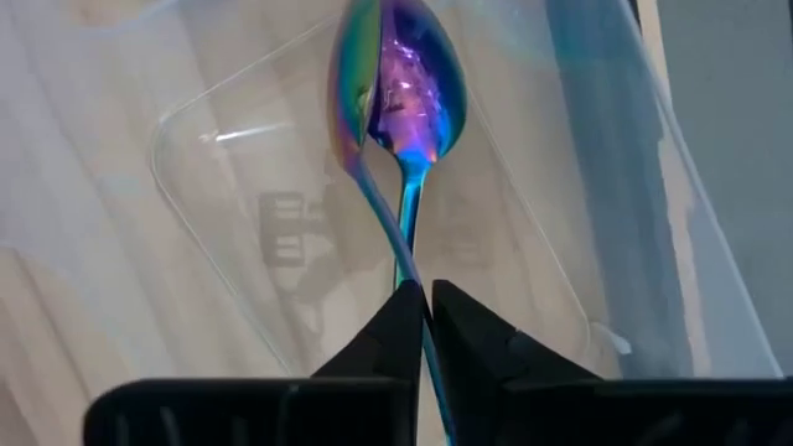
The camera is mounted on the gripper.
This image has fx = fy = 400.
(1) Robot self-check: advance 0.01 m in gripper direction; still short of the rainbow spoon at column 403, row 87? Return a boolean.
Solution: True
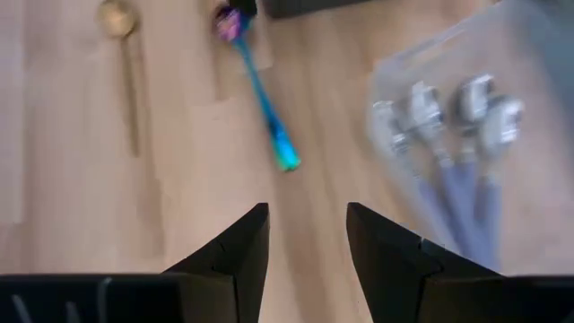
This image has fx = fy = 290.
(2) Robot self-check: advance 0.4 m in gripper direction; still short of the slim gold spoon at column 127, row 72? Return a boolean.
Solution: False
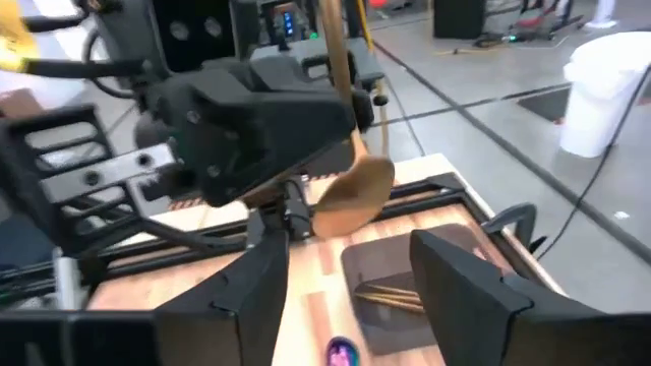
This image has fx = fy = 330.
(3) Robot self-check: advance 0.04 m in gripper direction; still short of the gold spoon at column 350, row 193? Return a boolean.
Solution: False
